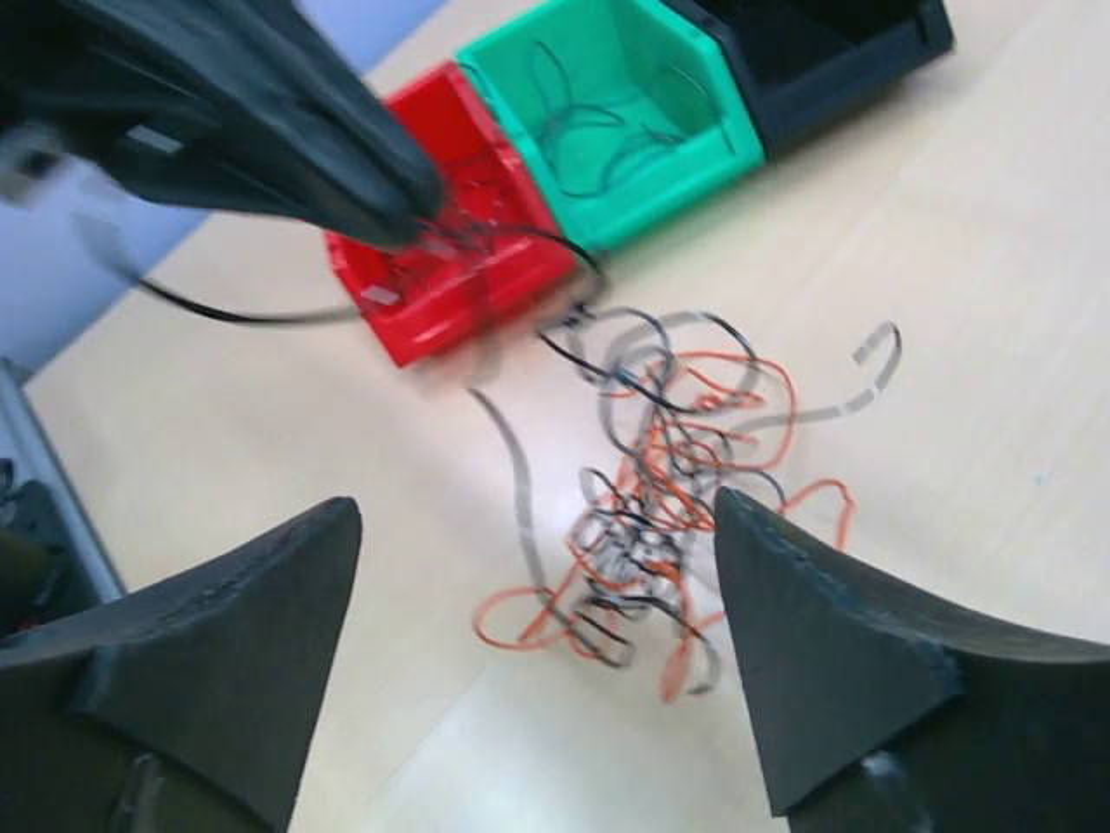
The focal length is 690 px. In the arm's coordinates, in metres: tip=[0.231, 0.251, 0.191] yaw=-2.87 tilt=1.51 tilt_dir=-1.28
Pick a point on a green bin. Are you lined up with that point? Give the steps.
Green bin: pixel (614, 96)
Where the gripper would land if lowered straight down: (686, 702)
Gap right in the image ≈ 0.001 m
Gap up in the image ≈ 0.415 m
Image right, in the arm's axes = (cos(yaw), sin(yaw)) = (cos(-2.87), sin(-2.87)) = (-0.963, -0.268)
Image up, in the arm's axes = (-sin(yaw), cos(yaw)) = (0.268, -0.963)
Move = gap right × image right + gap up × image up = 0.001 × (-0.963, -0.268) + 0.415 × (0.268, -0.963) = (0.110, -0.400) m
Target = tip + move = (0.231, 0.251) + (0.110, -0.400) = (0.341, -0.149) m
Distance to move = √(0.110² + (-0.400)²) = 0.415 m
Lined up (within 0.02 m)? 0.415 ≥ 0.02, so no
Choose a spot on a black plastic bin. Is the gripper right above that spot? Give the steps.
Black plastic bin: pixel (876, 44)
Where the gripper would land if lowered straight down: (686, 702)
Gap right in the image ≈ 0.157 m
Gap up in the image ≈ 0.321 m
Image right, in the arm's axes = (cos(yaw), sin(yaw)) = (cos(-2.87), sin(-2.87)) = (-0.963, -0.268)
Image up, in the arm's axes = (-sin(yaw), cos(yaw)) = (0.268, -0.963)
Move = gap right × image right + gap up × image up = 0.157 × (-0.963, -0.268) + 0.321 × (0.268, -0.963) = (-0.065, -0.351) m
Target = tip + move = (0.231, 0.251) + (-0.065, -0.351) = (0.166, -0.100) m
Distance to move = √((-0.065)² + (-0.351)²) = 0.357 m
Lined up (within 0.02 m)? 0.357 ≥ 0.02, so no
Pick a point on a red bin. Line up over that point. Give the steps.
Red bin: pixel (479, 278)
Where the gripper would land if lowered straight down: (686, 702)
Gap right in the image ≈ -0.082 m
Gap up in the image ≈ 0.224 m
Image right, in the arm's axes = (cos(yaw), sin(yaw)) = (cos(-2.87), sin(-2.87)) = (-0.963, -0.268)
Image up, in the arm's axes = (-sin(yaw), cos(yaw)) = (0.268, -0.963)
Move = gap right × image right + gap up × image up = -0.082 × (-0.963, -0.268) + 0.224 × (0.268, -0.963) = (0.139, -0.194) m
Target = tip + move = (0.231, 0.251) + (0.139, -0.194) = (0.370, 0.057) m
Distance to move = √(0.139² + (-0.194)²) = 0.239 m
Lined up already (within 0.02 m)? 0.239 ≥ 0.02, so no
